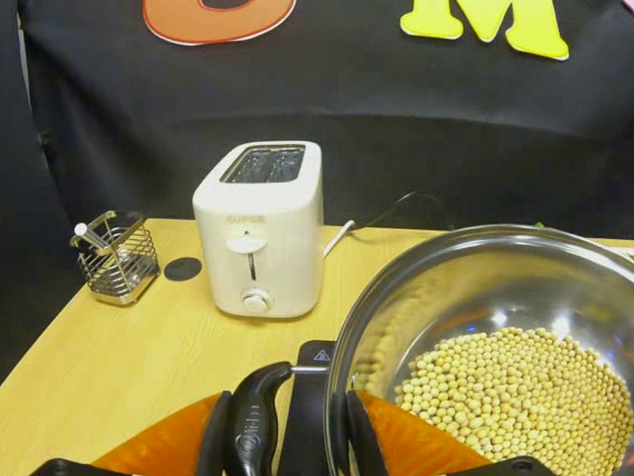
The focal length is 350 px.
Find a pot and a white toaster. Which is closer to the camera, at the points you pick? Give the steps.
Pot: at (492, 276), depth ≈ 21.5 cm
White toaster: at (261, 190), depth ≈ 31.5 cm
Depths: 21.5 < 31.5
Answer: pot
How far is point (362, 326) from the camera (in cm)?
16.6
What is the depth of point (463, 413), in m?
0.170
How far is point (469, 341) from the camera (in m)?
0.212
